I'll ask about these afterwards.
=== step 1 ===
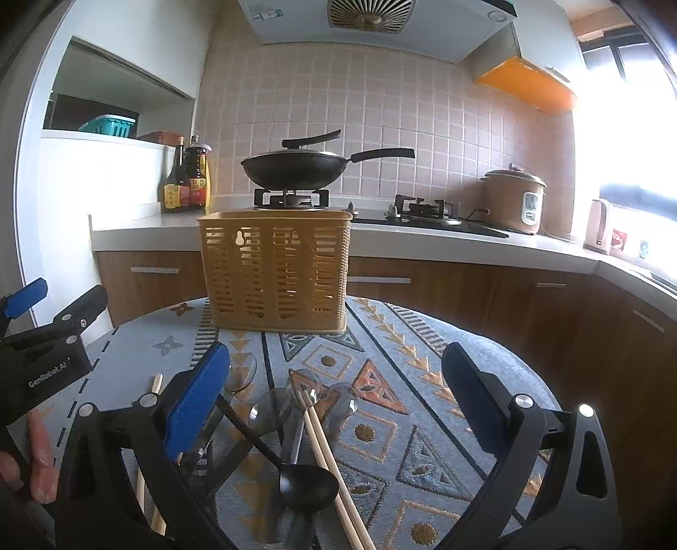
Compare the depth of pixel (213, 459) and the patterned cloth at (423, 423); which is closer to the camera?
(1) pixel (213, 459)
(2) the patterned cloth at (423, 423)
1

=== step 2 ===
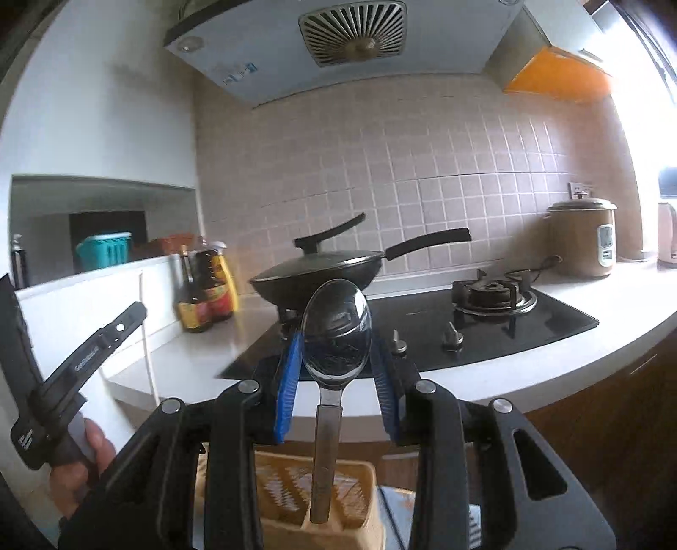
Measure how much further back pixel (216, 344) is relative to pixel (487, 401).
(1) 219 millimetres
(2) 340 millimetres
2

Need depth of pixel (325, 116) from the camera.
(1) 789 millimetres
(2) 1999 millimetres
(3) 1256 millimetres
1

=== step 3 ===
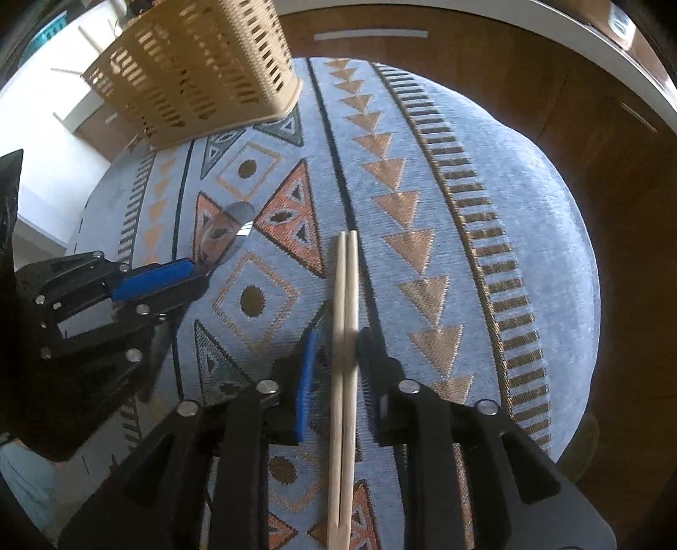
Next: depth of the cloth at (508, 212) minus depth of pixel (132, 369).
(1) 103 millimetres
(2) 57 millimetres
2

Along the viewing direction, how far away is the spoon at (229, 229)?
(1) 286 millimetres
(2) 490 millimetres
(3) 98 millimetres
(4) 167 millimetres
4

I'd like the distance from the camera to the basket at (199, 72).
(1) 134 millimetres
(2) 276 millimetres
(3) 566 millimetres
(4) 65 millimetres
1

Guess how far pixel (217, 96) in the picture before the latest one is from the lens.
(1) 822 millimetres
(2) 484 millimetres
1

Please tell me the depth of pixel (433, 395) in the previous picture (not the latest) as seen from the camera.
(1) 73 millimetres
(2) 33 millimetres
1

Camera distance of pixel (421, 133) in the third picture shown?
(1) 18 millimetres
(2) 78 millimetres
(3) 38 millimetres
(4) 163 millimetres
4

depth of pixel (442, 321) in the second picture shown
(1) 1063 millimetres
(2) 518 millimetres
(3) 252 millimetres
2

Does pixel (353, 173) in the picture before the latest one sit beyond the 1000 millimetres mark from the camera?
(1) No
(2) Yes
1

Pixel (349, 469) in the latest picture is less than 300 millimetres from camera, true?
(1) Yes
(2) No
1

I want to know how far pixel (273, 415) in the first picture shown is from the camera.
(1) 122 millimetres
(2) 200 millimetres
2

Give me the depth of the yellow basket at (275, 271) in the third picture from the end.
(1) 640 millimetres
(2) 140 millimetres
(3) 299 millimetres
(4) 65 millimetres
3

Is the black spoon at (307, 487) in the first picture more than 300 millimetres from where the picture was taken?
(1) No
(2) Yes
1

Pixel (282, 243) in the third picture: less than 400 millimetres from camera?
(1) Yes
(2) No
1

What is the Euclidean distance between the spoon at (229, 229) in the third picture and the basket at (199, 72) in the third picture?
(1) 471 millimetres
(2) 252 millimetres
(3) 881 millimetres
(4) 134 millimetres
4

